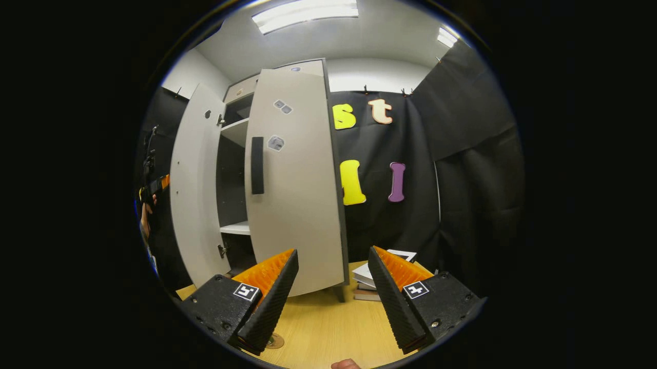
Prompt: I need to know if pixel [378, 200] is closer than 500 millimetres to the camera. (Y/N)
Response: N

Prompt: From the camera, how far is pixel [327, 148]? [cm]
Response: 40.7 centimetres

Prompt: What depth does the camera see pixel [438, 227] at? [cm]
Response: 95.6 centimetres

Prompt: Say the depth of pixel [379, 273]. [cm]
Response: 10.6 centimetres

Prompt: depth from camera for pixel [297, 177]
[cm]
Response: 36.6 centimetres

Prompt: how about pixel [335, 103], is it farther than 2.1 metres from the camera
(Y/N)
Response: N

